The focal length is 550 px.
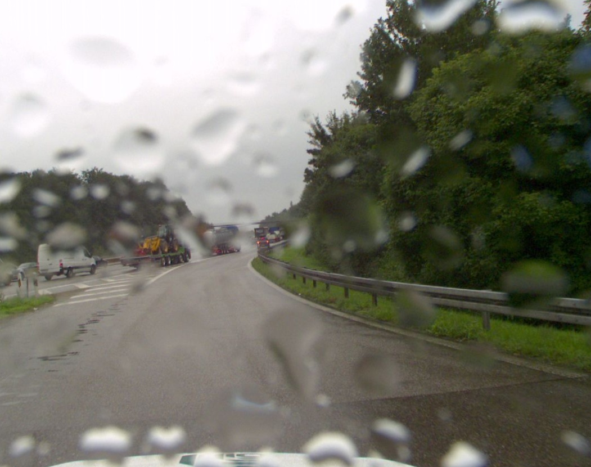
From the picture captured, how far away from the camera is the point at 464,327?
8.65m

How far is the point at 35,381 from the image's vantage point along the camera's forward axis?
614cm

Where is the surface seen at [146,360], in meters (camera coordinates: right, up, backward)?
(-2.13, -1.77, -7.44)

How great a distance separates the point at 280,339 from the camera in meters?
8.85

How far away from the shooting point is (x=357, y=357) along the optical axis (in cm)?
746

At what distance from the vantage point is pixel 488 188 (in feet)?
44.4

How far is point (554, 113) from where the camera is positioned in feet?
41.9

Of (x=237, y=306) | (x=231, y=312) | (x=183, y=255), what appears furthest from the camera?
(x=183, y=255)

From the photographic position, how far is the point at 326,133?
37.8m

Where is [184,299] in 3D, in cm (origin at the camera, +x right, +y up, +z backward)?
(-350, -199, -1638)

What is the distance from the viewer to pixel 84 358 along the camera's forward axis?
7.73 meters

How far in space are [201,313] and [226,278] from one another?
1276 centimetres

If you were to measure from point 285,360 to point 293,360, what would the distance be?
11 cm

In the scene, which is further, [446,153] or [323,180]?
[323,180]

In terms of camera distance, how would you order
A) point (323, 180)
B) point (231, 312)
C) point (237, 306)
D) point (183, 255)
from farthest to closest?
point (183, 255) → point (323, 180) → point (237, 306) → point (231, 312)

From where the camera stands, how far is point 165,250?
4565 centimetres

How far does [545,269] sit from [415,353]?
6.80m

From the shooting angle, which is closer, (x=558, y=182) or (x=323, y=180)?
(x=558, y=182)

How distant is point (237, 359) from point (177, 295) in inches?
441

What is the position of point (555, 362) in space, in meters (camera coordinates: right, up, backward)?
(3.06, -1.54, -7.08)

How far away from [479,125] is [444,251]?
4.33m

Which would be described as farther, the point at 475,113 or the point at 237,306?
the point at 237,306

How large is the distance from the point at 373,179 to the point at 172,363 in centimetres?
1917
